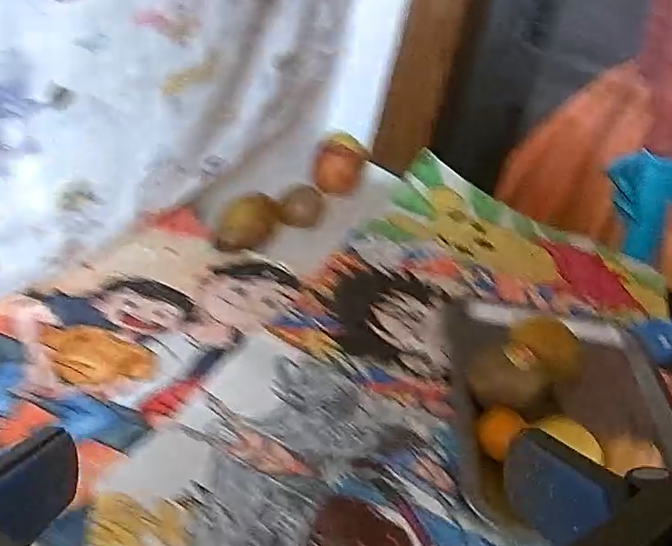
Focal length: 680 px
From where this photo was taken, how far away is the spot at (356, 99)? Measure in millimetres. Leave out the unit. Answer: 886
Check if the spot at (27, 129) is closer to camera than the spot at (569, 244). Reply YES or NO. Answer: YES
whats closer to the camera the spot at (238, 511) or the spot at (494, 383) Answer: spot at (238, 511)
